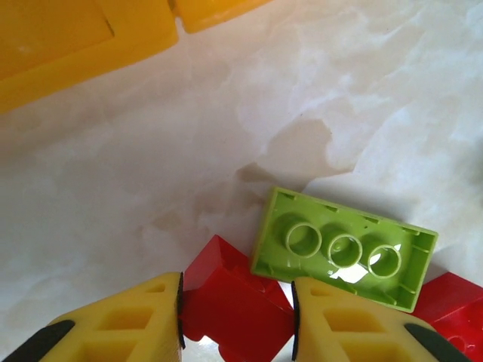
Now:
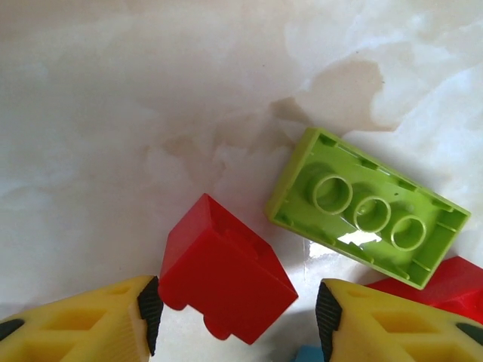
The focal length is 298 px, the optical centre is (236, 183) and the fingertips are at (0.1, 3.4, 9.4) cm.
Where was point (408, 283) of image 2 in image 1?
[396, 308]
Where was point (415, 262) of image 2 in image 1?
[402, 286]
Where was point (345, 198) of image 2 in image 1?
[316, 241]
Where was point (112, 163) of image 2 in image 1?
[115, 245]
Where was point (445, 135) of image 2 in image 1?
[401, 164]
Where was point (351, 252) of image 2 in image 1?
[336, 286]
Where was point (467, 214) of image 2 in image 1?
[434, 234]
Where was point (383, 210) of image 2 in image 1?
[355, 245]
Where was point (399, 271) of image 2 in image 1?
[387, 297]
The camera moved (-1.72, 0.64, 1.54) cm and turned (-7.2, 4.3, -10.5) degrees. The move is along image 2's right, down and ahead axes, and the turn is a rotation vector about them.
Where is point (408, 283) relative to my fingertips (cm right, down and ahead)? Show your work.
In image 1: (396, 308)
Lens distortion: small
Without the rotation = (396, 308) rotated by (7.2, -4.3, 10.5) degrees = (342, 285)
Disparity in x = 342 - 408 = -66 px
Pixels from centre = 342 - 236 = 106 px
Depth = (focal length * move right - pixels from centre * move ahead) / disparity = (298 * (-1.72) - 106 * 1.54) / (-66) = (-512.56 - 163.24) / (-66) = -675.8 / (-66) = 10.2 cm
Right of the camera = (x - centre x) * depth / focal length = (408 - 236) * 10.2 / 298 = 5.9 cm
Down from the camera = (y - centre y) * depth / focal length = (283 - 183) * 10.2 / 298 = 3.4 cm
Offset = (right, down, depth) - fingertips = (5.9, 3.4, 10.2) - (0.1, 3.4, 9.4) = (5.8, 0.0, 0.8) cm
Would closing now pinch that exact spot? no
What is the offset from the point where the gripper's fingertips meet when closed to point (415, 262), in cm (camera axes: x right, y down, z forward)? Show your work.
In image 1: (402, 286)
Lens distortion: small
Without the rotation = (402, 286) rotated by (7.2, -4.3, 10.5) degrees = (352, 267)
Disparity in x = 352 - 415 = -63 px
Pixels from centre = 352 - 236 = 116 px
Depth = (focal length * move right - pixels from centre * move ahead) / disparity = (298 * (-1.72) - 116 * 1.54) / (-63) = (-512.56 - 178.64) / (-63) = -691.2 / (-63) = 11.0 cm
Right of the camera = (x - centre x) * depth / focal length = (415 - 236) * 11.0 / 298 = 6.6 cm
Down from the camera = (y - centre y) * depth / focal length = (262 - 183) * 11.0 / 298 = 2.9 cm
Offset = (right, down, depth) - fingertips = (6.6, 2.9, 11.0) - (0.1, 3.4, 9.4) = (6.5, -0.5, 1.6) cm
Would closing now pinch that exact spot? no
